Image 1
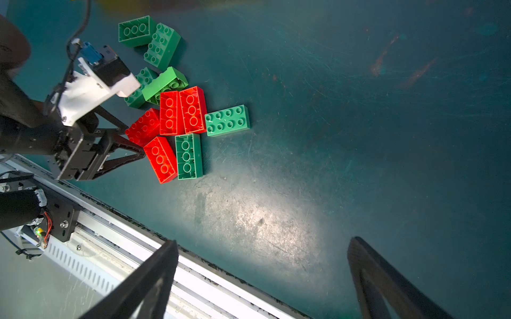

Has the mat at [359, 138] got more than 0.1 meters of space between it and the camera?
Yes
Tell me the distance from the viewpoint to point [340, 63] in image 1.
Point [340, 63] in image 1 lies at roughly 0.247 meters from the camera.
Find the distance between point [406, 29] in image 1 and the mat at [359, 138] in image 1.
The segment joining point [406, 29] in image 1 and the mat at [359, 138] in image 1 has a length of 0.143 meters.
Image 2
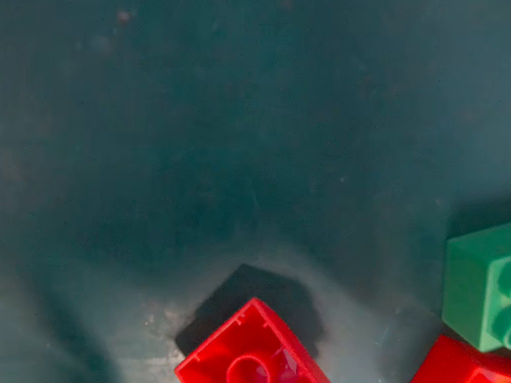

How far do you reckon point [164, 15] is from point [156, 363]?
distance from point [164, 15] to point [156, 363] is roughly 0.088 meters
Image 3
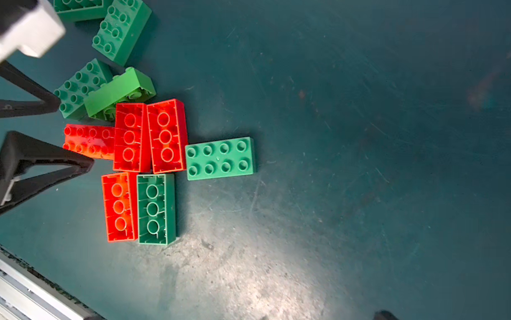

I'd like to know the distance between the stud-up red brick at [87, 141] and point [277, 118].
The distance from the stud-up red brick at [87, 141] to point [277, 118] is 0.197 meters.
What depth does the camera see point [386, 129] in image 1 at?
Point [386, 129] in image 1 sits 0.231 meters from the camera.
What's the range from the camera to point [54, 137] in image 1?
Relative to the camera, point [54, 137] in image 1 sits at a depth of 0.204 meters.
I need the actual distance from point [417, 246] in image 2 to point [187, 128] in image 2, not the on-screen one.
Point [417, 246] in image 2 and point [187, 128] in image 2 are 0.079 meters apart.
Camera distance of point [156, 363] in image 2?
Point [156, 363] in image 2 has a depth from the camera of 0.099 meters.
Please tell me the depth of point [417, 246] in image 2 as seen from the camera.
Point [417, 246] in image 2 has a depth from the camera of 0.107 meters.
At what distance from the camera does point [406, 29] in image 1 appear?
The camera sees point [406, 29] in image 1 at a depth of 0.231 meters.
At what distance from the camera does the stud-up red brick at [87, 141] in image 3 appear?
From where the picture was taken, the stud-up red brick at [87, 141] in image 3 is about 0.281 meters away.
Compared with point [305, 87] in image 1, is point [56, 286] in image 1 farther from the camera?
Yes
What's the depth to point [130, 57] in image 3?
Measured from the camera, point [130, 57] in image 3 is 0.298 meters away.
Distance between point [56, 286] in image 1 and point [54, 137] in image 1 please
The 3D distance between point [56, 286] in image 1 and point [54, 137] in image 1 comes to 0.326 meters.
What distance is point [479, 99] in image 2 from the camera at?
The camera depth at point [479, 99] in image 2 is 0.098 meters.
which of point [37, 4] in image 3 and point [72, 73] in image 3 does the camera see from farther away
When point [37, 4] in image 3 and point [72, 73] in image 3 are compared by camera distance, the farther is point [72, 73] in image 3.
